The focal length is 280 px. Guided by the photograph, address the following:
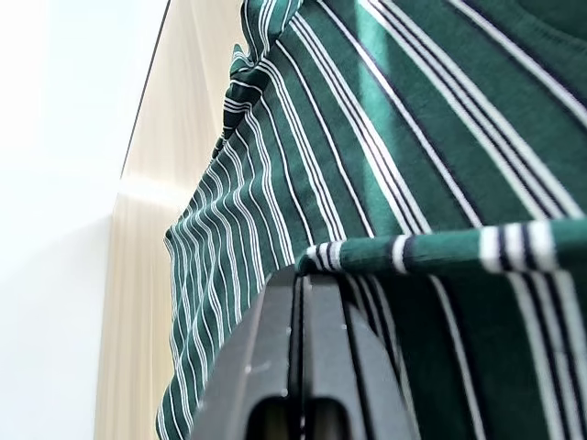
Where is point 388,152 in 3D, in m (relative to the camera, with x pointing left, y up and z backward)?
(-0.039, 0.038, -0.120)

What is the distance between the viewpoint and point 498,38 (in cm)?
9.6

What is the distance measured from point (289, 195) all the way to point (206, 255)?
0.122 meters

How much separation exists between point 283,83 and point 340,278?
16.8 centimetres

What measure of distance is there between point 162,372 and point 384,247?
324 millimetres

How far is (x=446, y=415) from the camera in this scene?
0.067 m

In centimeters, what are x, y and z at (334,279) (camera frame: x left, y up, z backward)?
(-1.0, -1.0, -7.3)

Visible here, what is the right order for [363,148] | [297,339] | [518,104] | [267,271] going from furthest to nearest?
1. [267,271]
2. [363,148]
3. [518,104]
4. [297,339]

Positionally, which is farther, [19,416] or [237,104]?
[19,416]

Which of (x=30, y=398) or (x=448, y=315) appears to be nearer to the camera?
(x=448, y=315)

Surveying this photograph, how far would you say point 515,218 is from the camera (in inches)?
3.40

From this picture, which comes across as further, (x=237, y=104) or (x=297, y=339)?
(x=237, y=104)

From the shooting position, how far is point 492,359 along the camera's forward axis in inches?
2.42

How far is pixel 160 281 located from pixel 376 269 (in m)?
0.352

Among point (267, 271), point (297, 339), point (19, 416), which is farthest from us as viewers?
point (19, 416)

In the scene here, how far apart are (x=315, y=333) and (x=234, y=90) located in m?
0.228

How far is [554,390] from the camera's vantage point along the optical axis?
5.3cm

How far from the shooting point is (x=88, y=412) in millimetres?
596

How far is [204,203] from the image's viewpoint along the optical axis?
10.93 inches

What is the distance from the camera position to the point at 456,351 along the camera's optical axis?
6.6cm

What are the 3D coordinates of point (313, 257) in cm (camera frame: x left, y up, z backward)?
(-0.4, -0.5, -7.7)

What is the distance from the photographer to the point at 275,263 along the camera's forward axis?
170 millimetres

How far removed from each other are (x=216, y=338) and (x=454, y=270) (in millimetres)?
197
